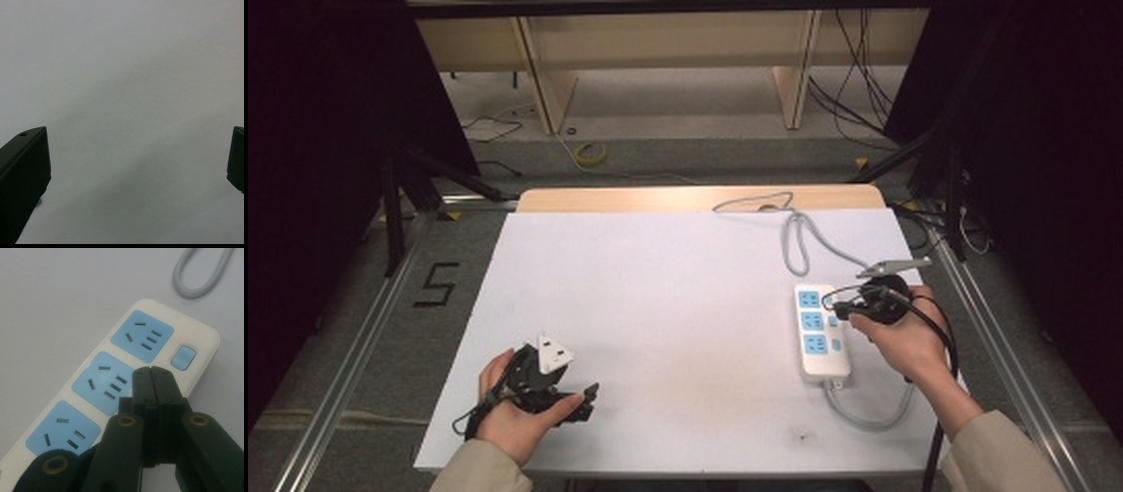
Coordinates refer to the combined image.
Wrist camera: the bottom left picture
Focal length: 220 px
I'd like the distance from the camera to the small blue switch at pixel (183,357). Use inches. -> approx. 6 inches
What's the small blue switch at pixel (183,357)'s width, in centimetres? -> approx. 1 centimetre
